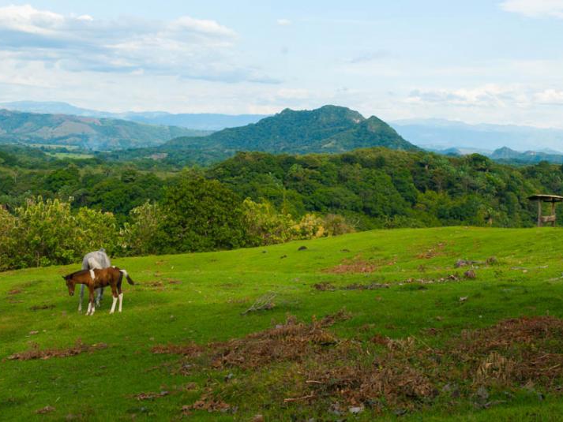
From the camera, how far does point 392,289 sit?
1015 inches

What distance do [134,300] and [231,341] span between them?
1254cm

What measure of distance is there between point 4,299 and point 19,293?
5.46 feet

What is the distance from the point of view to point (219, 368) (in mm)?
15912

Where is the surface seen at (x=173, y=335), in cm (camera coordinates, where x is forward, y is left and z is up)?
(2135, 475, -548)

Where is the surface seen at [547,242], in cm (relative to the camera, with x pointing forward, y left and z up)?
(4011, -2155, -257)

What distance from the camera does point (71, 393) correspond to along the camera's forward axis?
15.2 metres

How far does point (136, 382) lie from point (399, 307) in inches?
441

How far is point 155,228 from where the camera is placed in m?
73.7

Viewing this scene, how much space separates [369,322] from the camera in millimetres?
19252

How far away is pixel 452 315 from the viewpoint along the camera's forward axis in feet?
62.8

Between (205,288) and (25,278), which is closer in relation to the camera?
(205,288)

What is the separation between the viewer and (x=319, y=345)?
1650cm

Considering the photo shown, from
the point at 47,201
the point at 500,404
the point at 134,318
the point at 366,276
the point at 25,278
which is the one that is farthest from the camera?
the point at 47,201

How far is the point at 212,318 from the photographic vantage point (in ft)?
77.2

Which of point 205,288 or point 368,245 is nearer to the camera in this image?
point 205,288

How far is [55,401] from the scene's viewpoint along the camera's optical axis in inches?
569

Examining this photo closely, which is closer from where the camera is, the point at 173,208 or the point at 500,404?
the point at 500,404

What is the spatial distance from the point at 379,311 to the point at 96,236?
53.5 metres

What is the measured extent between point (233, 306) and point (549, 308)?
47.4 feet

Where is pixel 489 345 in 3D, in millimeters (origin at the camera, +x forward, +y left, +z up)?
(14591, -6158, -3993)

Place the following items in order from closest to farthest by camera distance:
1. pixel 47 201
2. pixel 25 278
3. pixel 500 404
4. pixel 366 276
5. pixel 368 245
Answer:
pixel 500 404, pixel 366 276, pixel 25 278, pixel 368 245, pixel 47 201

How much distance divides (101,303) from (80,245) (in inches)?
1339
